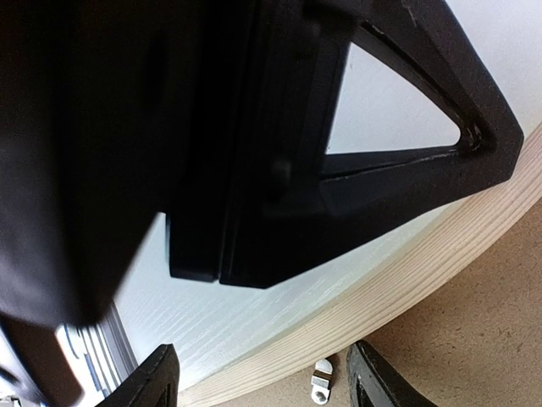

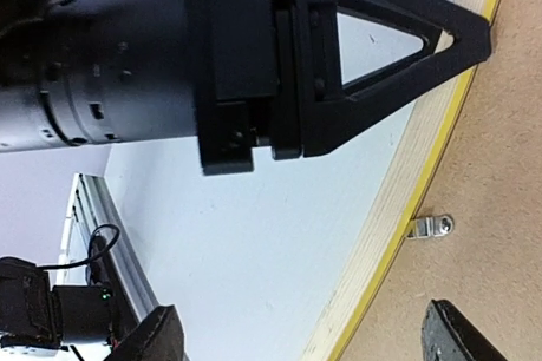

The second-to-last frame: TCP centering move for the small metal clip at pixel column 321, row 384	0.03 m right; 0.03 m down
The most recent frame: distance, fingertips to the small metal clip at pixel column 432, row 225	0.09 m
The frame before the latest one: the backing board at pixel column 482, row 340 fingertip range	0.08 m
